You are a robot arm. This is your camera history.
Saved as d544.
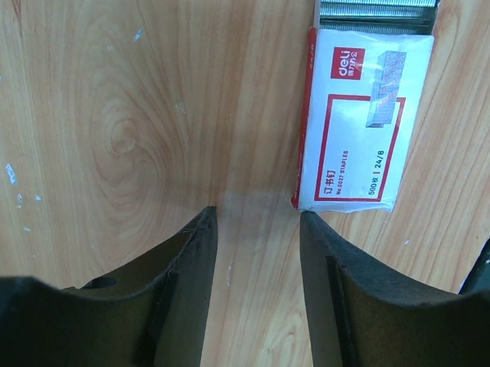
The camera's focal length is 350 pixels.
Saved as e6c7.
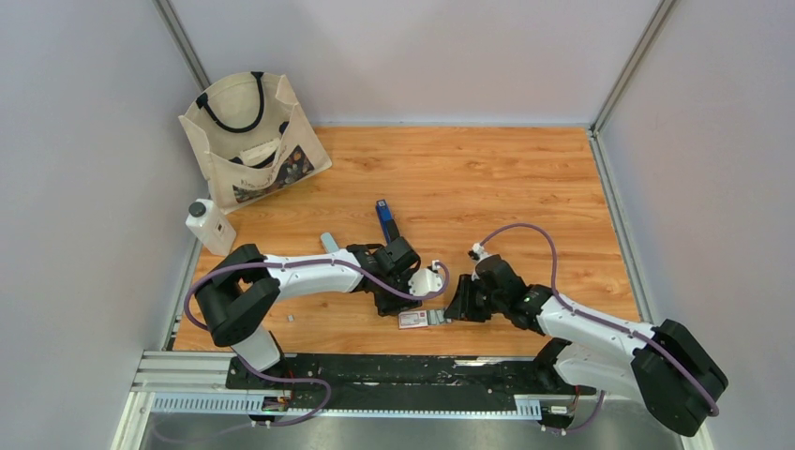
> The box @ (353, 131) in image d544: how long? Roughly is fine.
66 millimeters.
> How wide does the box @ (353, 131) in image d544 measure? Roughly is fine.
40 millimeters.
